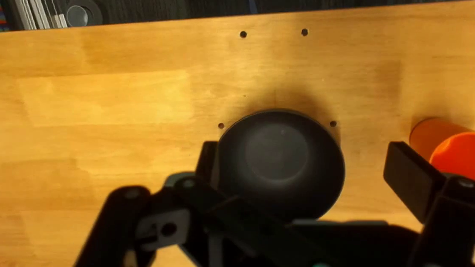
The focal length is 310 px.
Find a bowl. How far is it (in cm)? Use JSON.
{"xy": [276, 152], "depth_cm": 46.3}
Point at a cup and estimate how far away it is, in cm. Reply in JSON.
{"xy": [466, 156], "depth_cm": 39.9}
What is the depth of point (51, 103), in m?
0.479
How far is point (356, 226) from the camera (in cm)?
9.5
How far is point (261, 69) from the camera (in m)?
0.430
